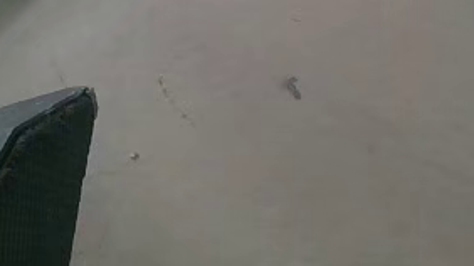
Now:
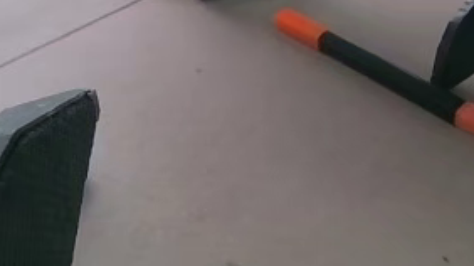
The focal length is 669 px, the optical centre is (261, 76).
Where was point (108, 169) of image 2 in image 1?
out of view
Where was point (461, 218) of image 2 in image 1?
out of view
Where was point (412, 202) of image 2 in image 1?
out of view
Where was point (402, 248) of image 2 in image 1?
out of view
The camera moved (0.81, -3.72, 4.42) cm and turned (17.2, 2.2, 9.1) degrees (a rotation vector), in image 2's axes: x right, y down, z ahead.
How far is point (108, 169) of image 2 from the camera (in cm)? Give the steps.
In image 1: out of view, so can't triangulate
Estimated depth ≈ 24.5 cm
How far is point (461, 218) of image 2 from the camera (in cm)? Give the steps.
In image 1: out of view, so can't triangulate
Estimated depth ≈ 22.9 cm
